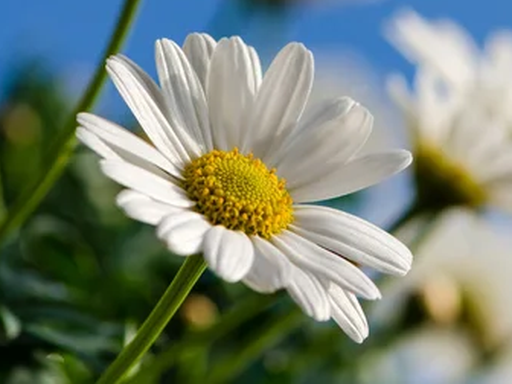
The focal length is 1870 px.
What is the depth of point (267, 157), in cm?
23.1
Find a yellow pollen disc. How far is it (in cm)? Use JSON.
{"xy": [238, 192], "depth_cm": 21.6}
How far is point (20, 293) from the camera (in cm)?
28.0
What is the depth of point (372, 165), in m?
0.22
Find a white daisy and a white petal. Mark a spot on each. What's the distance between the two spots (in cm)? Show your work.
White daisy: pixel (252, 171), depth ≈ 22.3 cm
White petal: pixel (354, 176), depth ≈ 22.4 cm
Gap in the image plane ≈ 1.2 cm
Depth gap = 22.4 − 22.3 = 0.1 cm
Straight-line distance = √(gap in the image plane² + depth gap²) = √(1.2² + 0.1²) = 1.2 cm
